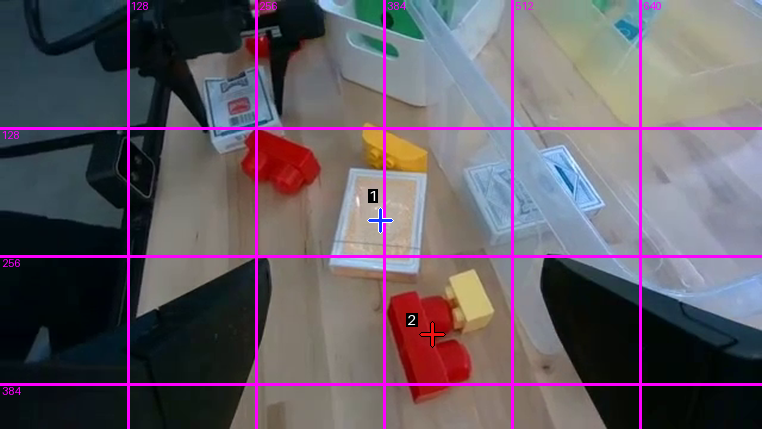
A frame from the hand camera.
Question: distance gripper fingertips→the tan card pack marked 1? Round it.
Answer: 20 centimetres

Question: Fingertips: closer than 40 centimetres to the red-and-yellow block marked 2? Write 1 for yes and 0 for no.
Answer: 1

